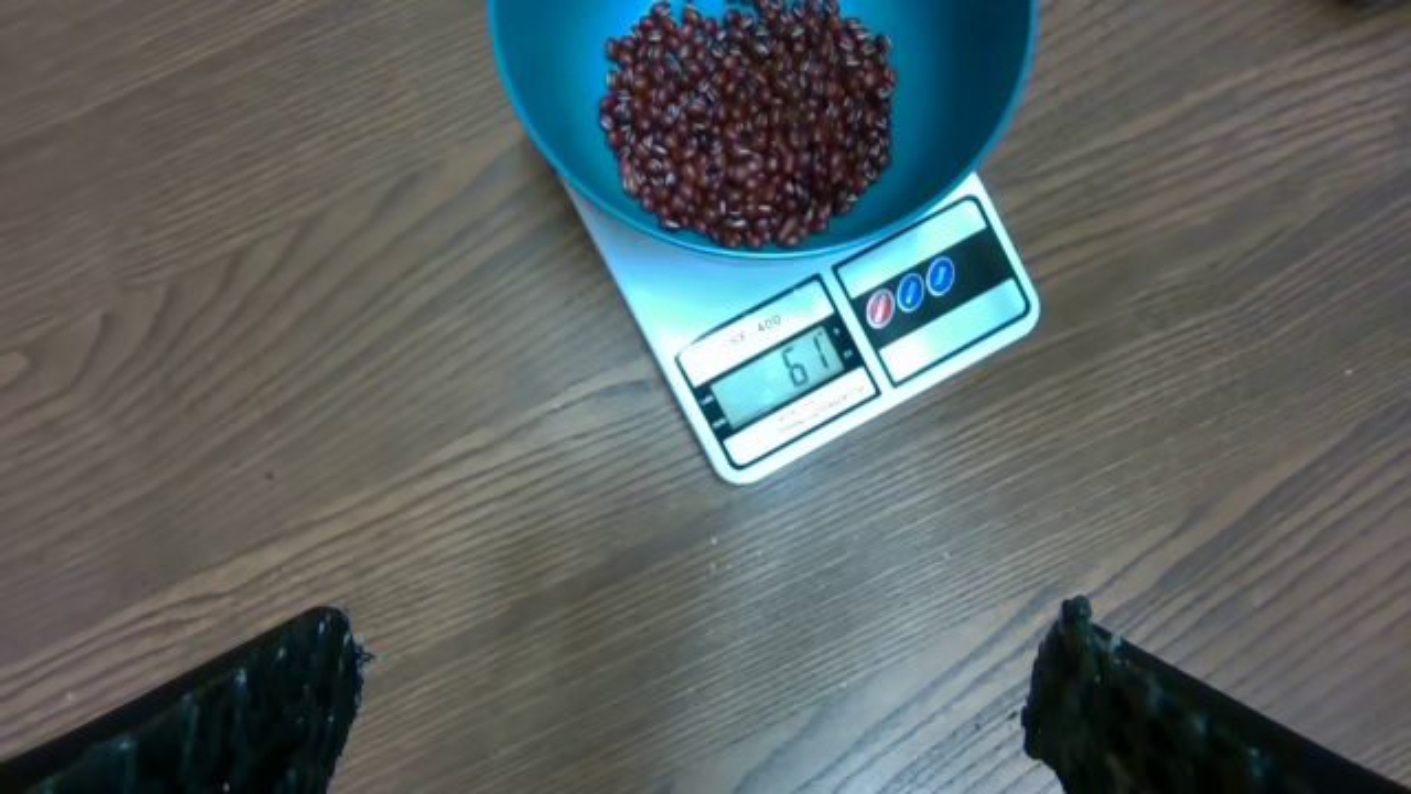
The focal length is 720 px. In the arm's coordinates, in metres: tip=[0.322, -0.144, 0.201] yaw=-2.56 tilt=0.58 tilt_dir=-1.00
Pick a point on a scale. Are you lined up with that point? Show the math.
Scale: at (858, 351)
Going straight down, the gripper lands at: (700, 539)
Error right in the picture: about 0.063 m
Error up in the picture: about 0.077 m
Picture right, in the arm's axes = (cos(yaw), sin(yaw)) = (cos(-2.56), sin(-2.56)) = (-0.836, -0.549)
Picture up, in the arm's axes = (-sin(yaw), cos(yaw)) = (0.549, -0.836)
Move = error right * picture right + error up * picture up = 0.063 * (-0.836, -0.549) + 0.077 * (0.549, -0.836) = (-0.010, -0.099) m
Goal = tip + move = (0.322, -0.144) + (-0.010, -0.099) = (0.312, -0.243) m
Length of the move = sqrt((-0.010)^2 + (-0.099)^2) = 0.100 m
Lined up (within 0.02 m)? 0.100 >= 0.02, so no
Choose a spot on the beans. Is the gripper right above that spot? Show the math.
Beans: at (750, 111)
Going straight down, the gripper lands at: (700, 539)
Error right in the picture: about 0.017 m
Error up in the picture: about 0.165 m
Picture right, in the arm's axes = (cos(yaw), sin(yaw)) = (cos(-2.56), sin(-2.56)) = (-0.836, -0.549)
Picture up, in the arm's axes = (-sin(yaw), cos(yaw)) = (0.549, -0.836)
Move = error right * picture right + error up * picture up = 0.017 * (-0.836, -0.549) + 0.165 * (0.549, -0.836) = (0.076, -0.147) m
Goal = tip + move = (0.322, -0.144) + (0.076, -0.147) = (0.398, -0.291) m
Length of the move = sqrt(0.076^2 + (-0.147)^2) = 0.165 m
Lined up (within 0.02 m)? 0.165 >= 0.02, so no
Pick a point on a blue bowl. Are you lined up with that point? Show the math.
Blue bowl: at (968, 111)
Going straight down, the gripper lands at: (700, 539)
Error right in the picture: about 0.088 m
Error up in the picture: about 0.149 m
Picture right, in the arm's axes = (cos(yaw), sin(yaw)) = (cos(-2.56), sin(-2.56)) = (-0.836, -0.549)
Picture up, in the arm's axes = (-sin(yaw), cos(yaw)) = (0.549, -0.836)
Move = error right * picture right + error up * picture up = 0.088 * (-0.836, -0.549) + 0.149 * (0.549, -0.836) = (0.008, -0.173) m
Goal = tip + move = (0.322, -0.144) + (0.008, -0.173) = (0.330, -0.317) m
Length of the move = sqrt(0.008^2 + (-0.173)^2) = 0.173 m
Lined up (within 0.02 m)? 0.173 >= 0.02, so no
